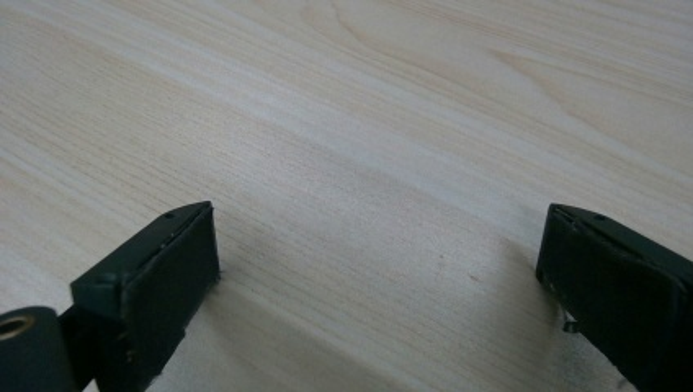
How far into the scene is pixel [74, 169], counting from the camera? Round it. 12 cm
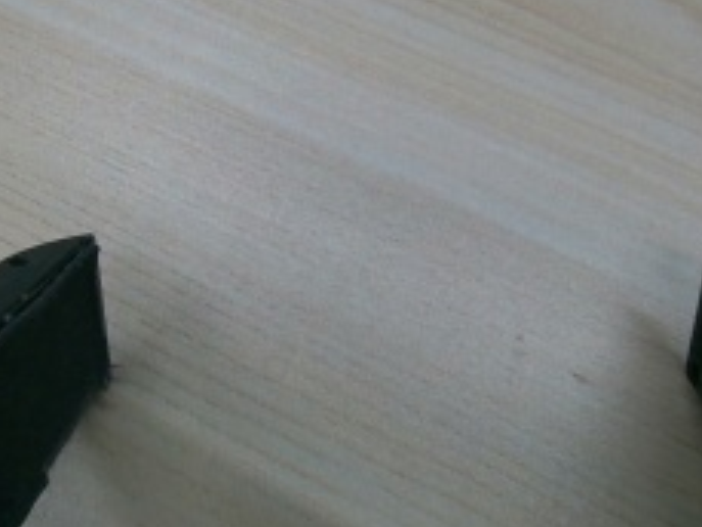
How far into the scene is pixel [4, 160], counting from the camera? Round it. 12 cm
